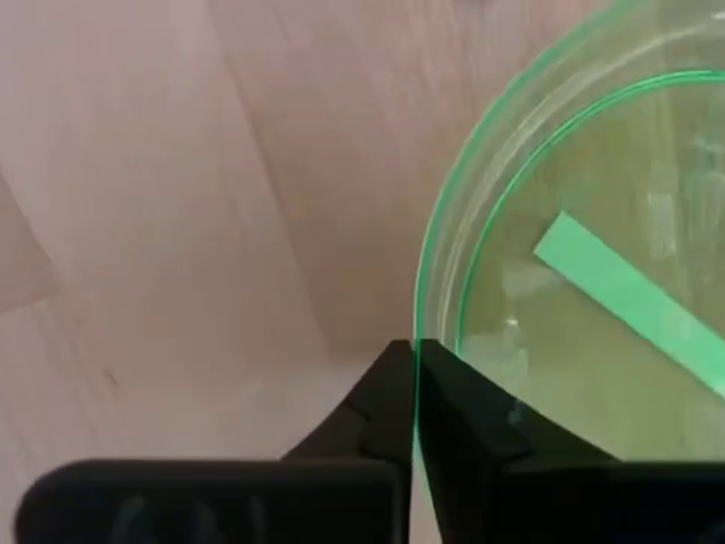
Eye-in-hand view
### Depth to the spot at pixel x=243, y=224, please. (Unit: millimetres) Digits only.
102

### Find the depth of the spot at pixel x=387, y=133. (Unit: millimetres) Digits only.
104

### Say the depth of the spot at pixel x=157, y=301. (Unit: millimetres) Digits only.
102

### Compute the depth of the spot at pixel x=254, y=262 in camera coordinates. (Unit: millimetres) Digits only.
104

